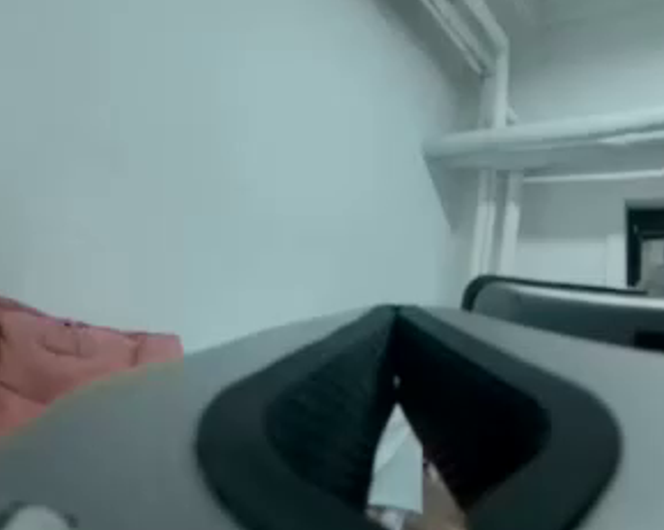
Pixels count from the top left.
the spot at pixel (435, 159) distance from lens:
7.3 ft
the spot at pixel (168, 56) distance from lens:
3.6 ft
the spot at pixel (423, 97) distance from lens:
6.9 ft
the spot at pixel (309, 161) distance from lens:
5.3 ft
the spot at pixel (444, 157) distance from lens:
7.1 ft
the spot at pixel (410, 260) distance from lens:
7.4 ft
